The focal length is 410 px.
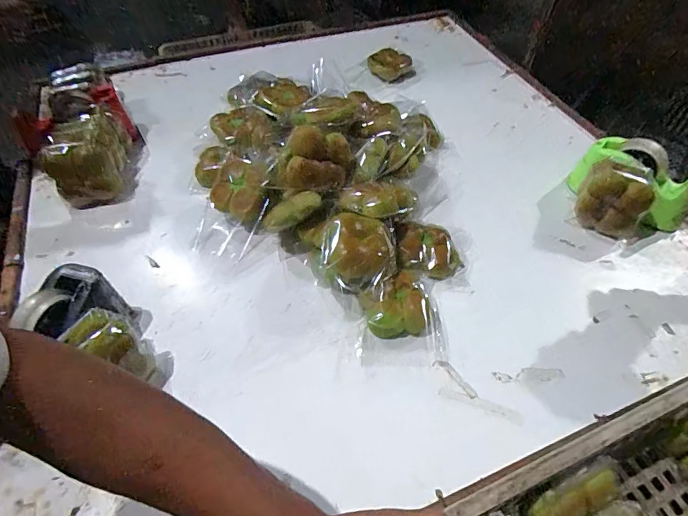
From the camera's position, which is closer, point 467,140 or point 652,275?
point 652,275

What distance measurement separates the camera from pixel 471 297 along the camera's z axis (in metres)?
0.655

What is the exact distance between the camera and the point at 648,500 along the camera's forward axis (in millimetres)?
480

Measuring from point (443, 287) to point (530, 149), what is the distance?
46.7cm

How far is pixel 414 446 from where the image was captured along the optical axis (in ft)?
1.681

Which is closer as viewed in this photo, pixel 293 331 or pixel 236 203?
pixel 293 331

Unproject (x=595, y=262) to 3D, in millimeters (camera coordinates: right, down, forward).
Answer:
(432, 7, 700)

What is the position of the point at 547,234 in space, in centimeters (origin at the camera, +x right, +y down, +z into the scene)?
(37.1, -4.3, 74.4)

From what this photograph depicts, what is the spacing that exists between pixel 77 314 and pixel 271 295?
0.253 m

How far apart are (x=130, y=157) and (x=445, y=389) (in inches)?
28.33

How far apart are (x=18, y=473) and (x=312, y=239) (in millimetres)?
467

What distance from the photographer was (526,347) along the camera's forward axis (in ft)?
1.950

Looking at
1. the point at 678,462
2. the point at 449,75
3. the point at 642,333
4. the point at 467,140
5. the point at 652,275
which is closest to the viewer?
the point at 678,462

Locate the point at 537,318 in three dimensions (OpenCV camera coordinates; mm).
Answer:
(298, 93, 629)

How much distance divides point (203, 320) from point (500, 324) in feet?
1.472

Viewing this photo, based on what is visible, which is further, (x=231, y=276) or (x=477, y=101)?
(x=477, y=101)

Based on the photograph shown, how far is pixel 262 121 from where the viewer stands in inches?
30.74

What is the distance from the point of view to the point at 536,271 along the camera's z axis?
69.2 cm

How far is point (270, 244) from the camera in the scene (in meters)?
0.701

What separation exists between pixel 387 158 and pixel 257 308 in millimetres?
338

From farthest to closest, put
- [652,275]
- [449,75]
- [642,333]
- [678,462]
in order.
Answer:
[449,75]
[652,275]
[642,333]
[678,462]

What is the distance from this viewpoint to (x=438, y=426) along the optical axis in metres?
0.523

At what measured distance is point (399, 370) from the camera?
56.7 centimetres
